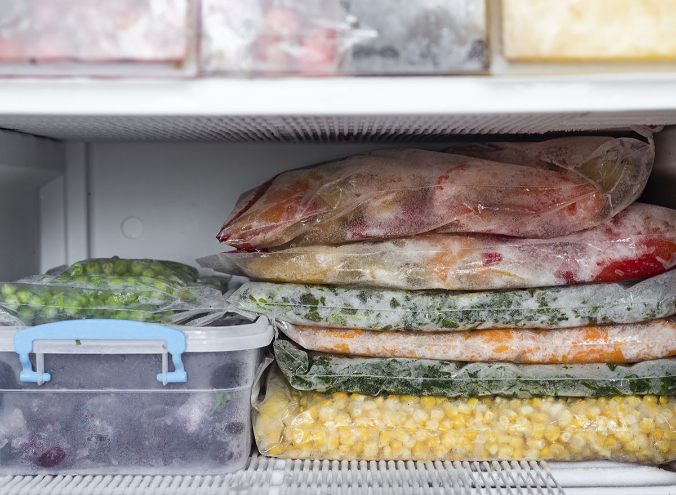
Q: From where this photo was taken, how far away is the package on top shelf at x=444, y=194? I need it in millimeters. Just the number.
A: 456
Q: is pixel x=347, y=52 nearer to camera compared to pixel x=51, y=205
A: yep
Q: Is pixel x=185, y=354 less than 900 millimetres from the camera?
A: yep
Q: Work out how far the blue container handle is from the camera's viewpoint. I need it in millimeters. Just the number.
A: 414
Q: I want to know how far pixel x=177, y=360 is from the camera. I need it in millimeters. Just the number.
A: 420
